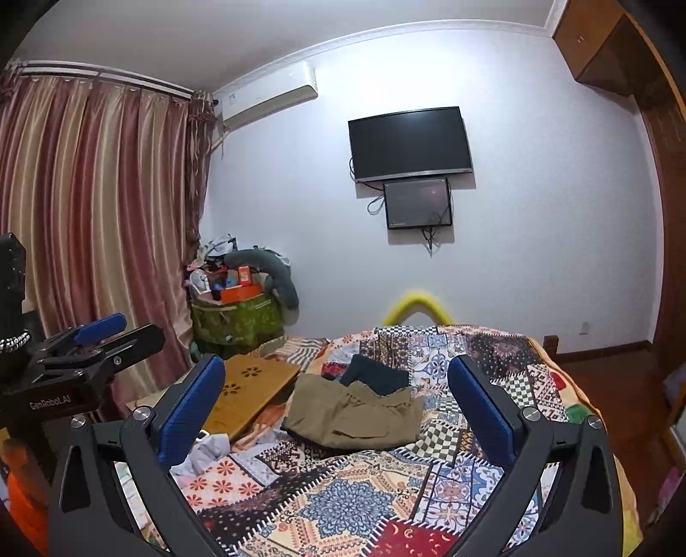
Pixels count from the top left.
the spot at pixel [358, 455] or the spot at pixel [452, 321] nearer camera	the spot at pixel [358, 455]
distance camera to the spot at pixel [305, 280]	190 cm
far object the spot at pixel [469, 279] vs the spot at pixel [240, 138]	the spot at pixel [240, 138]
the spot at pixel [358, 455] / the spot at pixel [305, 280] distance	154 cm
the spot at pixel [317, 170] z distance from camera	171 cm
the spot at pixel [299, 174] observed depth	176 cm
